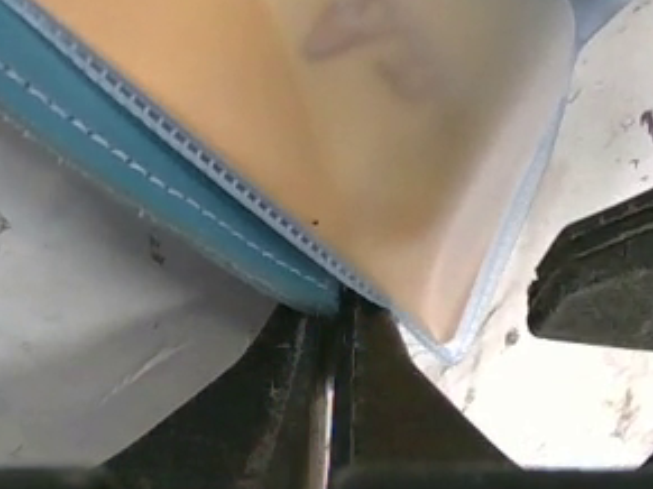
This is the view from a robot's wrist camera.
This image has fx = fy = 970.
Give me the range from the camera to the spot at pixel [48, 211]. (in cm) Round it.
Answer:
12 cm from the camera.
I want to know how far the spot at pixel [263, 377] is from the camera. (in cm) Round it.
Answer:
That's 10 cm.
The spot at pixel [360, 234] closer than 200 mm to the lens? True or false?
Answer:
True
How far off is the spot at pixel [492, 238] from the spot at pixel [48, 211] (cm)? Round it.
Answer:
It comes to 6 cm.
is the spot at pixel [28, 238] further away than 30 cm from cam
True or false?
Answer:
False
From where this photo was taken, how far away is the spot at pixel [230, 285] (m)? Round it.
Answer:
Around 0.14 m.
